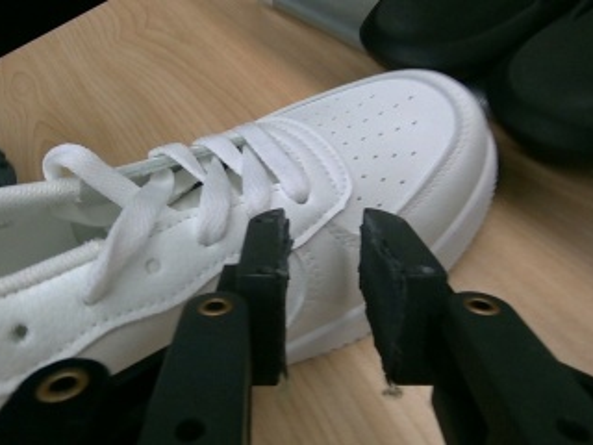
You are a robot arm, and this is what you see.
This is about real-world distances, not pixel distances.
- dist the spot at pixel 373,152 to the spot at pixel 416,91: 3.7cm
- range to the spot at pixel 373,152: 14.1cm
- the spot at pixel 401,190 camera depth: 13.6cm
